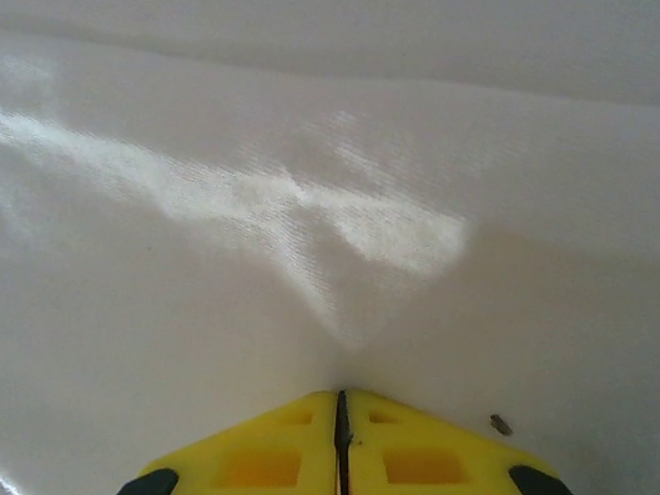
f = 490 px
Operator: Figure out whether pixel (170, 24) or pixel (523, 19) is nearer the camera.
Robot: Pixel (523, 19).
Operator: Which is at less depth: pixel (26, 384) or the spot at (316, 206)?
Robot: The spot at (316, 206).
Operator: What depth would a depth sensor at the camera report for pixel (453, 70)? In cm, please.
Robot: 7.2 cm.
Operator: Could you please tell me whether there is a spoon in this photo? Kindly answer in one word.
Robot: No
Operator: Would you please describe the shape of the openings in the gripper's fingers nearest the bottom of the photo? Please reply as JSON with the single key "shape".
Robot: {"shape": "roughly rectangular"}
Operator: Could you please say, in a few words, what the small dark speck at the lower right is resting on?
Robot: On the white fabric
